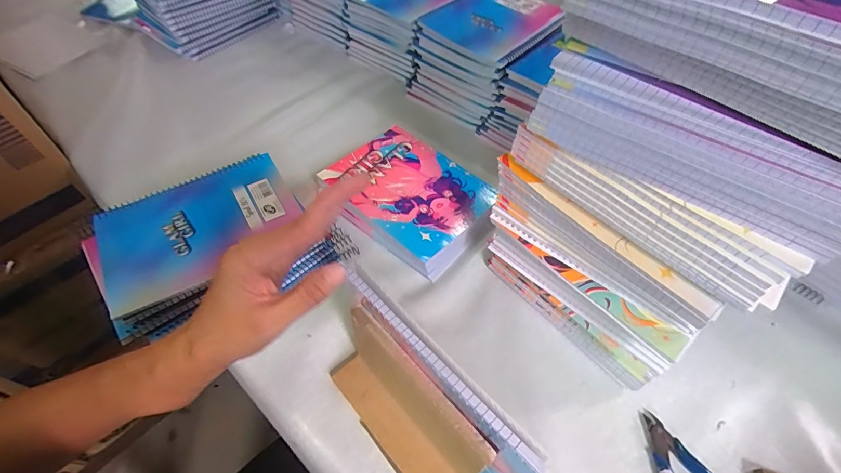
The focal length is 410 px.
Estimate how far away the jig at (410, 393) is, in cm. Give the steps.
Edges: (351, 310), (489, 464)
Real size: about 17.8 cm
Size in the image = sqrt((489 - 351)^2 + (464 - 310)^2) = 207 px
Distance from the camera = focal length * real size / size in the image = 410 * 17.8 / 207 = 35.3 cm
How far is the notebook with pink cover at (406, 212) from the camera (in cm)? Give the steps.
Edges: (339, 159), (467, 250)
Real size: about 20.6 cm
Size in the image = sqrt((467 - 339)^2 + (250 - 159)^2) = 157 px
Distance from the camera = focal length * real size / size in the image = 410 * 20.6 / 157 = 53.8 cm
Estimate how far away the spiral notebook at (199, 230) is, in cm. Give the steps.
Edges: (92, 272), (290, 193)
Real size: about 23.1 cm
Size in the image = sqrt((290 - 92)^2 + (272 - 193)^2) = 213 px
Distance from the camera = focal length * real size / size in the image = 410 * 23.1 / 213 = 44.5 cm
